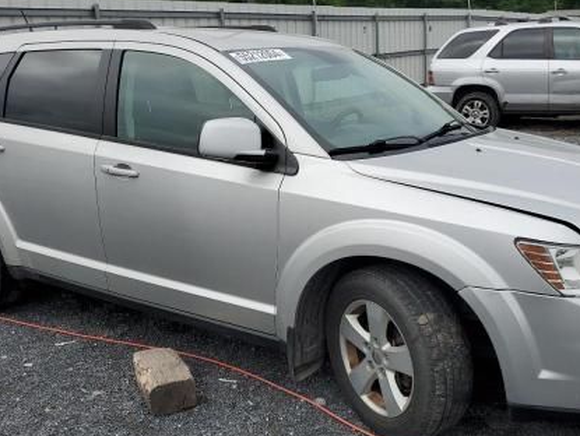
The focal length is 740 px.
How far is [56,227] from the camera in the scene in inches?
165

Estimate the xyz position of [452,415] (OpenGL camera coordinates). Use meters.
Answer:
(0.65, -0.80, -2.94)

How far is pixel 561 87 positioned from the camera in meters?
11.6

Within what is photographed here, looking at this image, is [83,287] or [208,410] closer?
[208,410]

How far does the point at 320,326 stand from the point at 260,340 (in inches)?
12.5

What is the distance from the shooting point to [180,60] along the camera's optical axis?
3716mm

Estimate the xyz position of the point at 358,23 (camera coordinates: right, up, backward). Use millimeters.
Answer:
(1820, 5159, -19720)

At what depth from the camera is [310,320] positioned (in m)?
3.33

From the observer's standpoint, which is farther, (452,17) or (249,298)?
(452,17)

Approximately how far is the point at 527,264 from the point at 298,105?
4.43 feet

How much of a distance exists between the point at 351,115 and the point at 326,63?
0.53 m

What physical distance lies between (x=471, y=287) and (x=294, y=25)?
1615 centimetres

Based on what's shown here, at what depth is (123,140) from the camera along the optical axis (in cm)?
385

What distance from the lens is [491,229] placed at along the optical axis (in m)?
2.73

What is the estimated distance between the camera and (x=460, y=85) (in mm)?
12380

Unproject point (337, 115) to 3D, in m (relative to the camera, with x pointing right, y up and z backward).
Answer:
(0.23, 0.49, -3.55)

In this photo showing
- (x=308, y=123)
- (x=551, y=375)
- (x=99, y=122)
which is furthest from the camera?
(x=99, y=122)

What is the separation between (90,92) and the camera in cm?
406

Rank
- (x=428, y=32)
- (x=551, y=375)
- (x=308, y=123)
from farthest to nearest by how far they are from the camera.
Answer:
(x=428, y=32) → (x=308, y=123) → (x=551, y=375)

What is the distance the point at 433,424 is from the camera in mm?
2923

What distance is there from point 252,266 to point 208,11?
13027 millimetres

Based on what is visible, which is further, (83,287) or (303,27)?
(303,27)

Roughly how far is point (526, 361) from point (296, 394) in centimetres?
127
